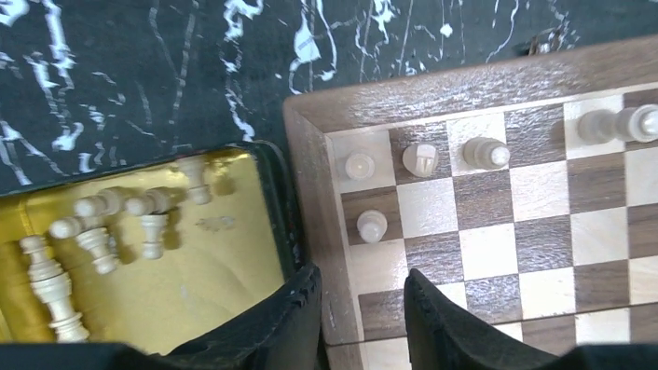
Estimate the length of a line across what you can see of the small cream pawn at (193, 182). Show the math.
Actual span ≈ 2.6 cm
Opposite edges: (189, 156), (197, 203)
Apparent span = √((197 - 189)² + (203 - 156)²) = 48 px
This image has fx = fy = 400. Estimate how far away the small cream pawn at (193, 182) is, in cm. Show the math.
Distance = focal length · actual span / apparent span = 400 · 2.6 / 48 = 21.7 cm
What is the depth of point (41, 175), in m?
0.25
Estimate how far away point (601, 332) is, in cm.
23.1
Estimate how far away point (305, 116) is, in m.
0.21
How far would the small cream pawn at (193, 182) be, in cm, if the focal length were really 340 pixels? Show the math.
Distance = focal length · actual span / apparent span = 340 · 2.6 / 48 = 18.4 cm
